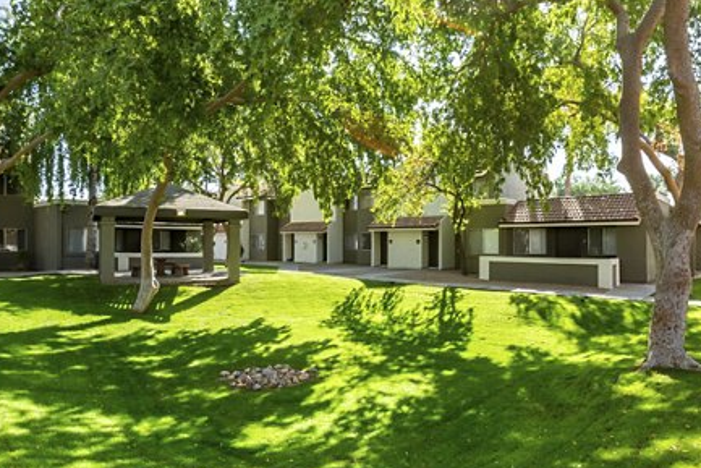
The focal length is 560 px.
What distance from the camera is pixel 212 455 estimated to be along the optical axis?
7.48 metres

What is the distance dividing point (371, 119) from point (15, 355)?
1103cm

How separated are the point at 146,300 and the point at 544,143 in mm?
13070

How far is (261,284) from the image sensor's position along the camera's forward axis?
2354cm

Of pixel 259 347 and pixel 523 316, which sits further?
pixel 523 316

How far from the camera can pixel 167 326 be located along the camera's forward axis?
53.6ft

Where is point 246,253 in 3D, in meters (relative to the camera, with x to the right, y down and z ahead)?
(-8.92, 1.65, 48.35)

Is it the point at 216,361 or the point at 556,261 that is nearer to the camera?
the point at 216,361

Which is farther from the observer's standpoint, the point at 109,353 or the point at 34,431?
the point at 109,353

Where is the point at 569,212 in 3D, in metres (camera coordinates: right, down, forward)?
(10.46, -1.02, 27.25)

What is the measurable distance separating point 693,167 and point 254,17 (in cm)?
728

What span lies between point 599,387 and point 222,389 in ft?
21.6

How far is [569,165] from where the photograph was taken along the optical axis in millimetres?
17506

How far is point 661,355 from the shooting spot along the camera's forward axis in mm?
9279

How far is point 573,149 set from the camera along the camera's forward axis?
16.8 meters

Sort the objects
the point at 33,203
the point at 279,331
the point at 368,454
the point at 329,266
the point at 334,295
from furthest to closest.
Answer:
the point at 329,266, the point at 33,203, the point at 334,295, the point at 279,331, the point at 368,454

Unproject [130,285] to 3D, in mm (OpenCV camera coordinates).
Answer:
(-8774, 2054, 22348)

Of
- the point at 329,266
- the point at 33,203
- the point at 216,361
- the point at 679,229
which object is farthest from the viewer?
the point at 329,266

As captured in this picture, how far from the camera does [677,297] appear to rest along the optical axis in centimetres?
912

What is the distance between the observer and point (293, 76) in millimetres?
11981

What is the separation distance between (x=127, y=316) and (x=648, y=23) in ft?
51.5

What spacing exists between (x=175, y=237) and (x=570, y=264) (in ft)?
75.9

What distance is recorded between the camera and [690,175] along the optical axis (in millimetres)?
9027
